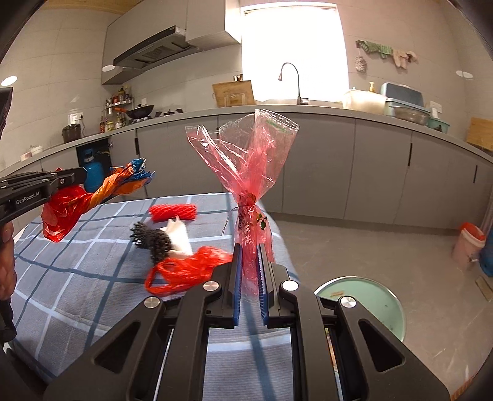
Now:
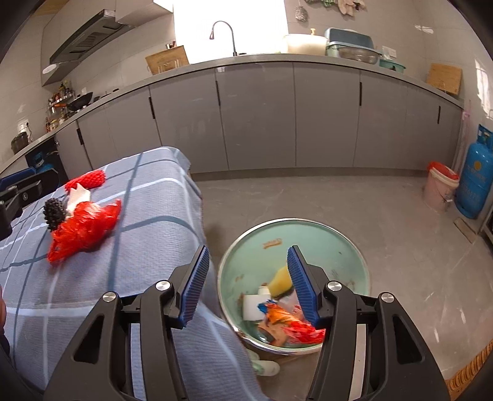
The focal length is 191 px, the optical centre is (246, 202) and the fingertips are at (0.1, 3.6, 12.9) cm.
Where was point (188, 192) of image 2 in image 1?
[284, 246]
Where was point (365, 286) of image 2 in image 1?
[402, 335]
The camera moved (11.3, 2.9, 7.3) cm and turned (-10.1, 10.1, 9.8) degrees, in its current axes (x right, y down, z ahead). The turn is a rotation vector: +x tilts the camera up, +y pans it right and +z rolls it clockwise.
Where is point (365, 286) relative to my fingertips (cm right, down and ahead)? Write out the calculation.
Match in image 1: (402, 335)
Lens distortion: too large to triangulate
Estimated depth: about 20.9 cm
Right of the camera: about 16.6 cm
Down from the camera: about 11.7 cm
Offset = (right, down, depth) - fingertips = (16.6, 11.7, 20.9) - (0.1, 3.6, 12.9) = (16.5, 8.1, 8.0) cm
Would the fingertips close on that exact spot? no
